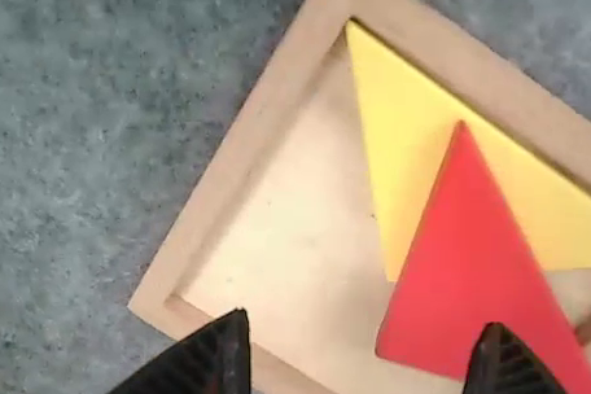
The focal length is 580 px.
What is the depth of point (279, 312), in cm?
18.6
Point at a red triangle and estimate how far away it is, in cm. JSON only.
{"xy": [473, 278], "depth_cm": 15.0}
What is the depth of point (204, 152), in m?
0.166
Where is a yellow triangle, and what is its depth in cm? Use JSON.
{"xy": [410, 148], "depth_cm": 14.3}
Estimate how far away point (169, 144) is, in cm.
16.6
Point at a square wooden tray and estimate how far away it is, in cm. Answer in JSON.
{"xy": [250, 140], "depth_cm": 15.1}
